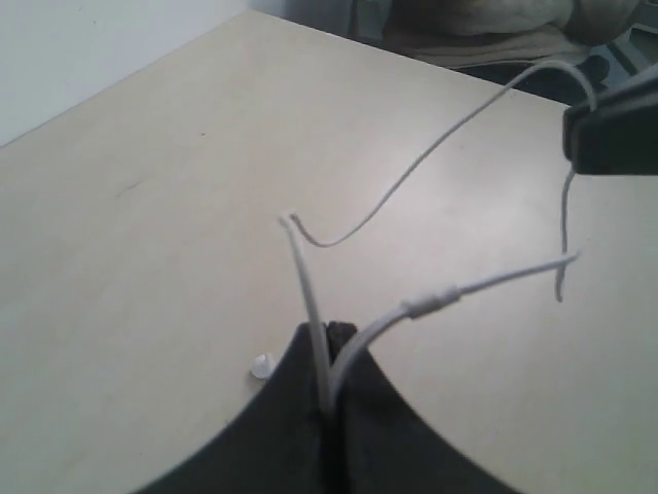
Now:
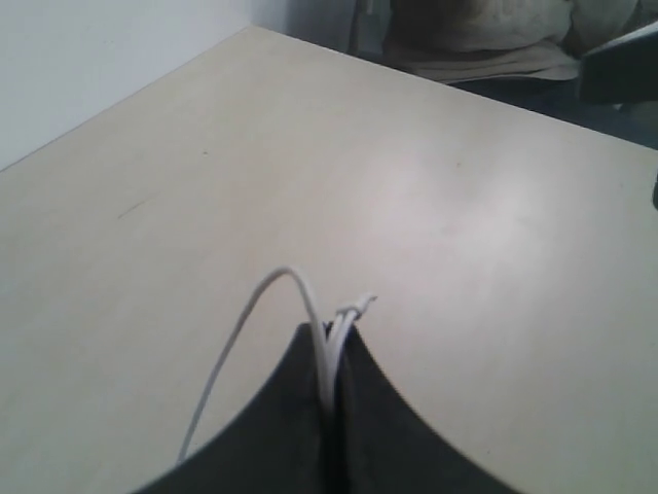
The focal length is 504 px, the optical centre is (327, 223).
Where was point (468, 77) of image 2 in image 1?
[471, 63]
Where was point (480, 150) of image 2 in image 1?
[485, 134]
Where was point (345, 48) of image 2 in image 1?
[345, 34]
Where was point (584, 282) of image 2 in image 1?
[593, 266]
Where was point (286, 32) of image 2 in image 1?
[284, 16]
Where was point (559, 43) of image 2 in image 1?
[563, 29]
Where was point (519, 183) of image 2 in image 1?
[525, 167]
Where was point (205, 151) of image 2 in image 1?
[202, 136]
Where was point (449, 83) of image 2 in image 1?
[451, 69]
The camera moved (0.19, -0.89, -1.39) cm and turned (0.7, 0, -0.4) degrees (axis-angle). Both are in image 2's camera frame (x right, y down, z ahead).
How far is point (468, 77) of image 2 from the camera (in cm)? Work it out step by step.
In image 1: (471, 63)
Lens distortion: small
Without the rotation = (471, 63) rotated by (-0.7, 0, 0.4) degrees = (472, 71)
Shift in y = 71 - 77 = -6 px, too small to triangulate
Estimated depth: about 94.2 cm
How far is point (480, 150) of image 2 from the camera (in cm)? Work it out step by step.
In image 1: (485, 134)
Lens distortion: small
Without the rotation = (485, 134) rotated by (-0.7, 0, 0.4) degrees = (485, 141)
Shift in y = 141 - 150 = -9 px, too small to triangulate
Estimated depth: about 65.2 cm
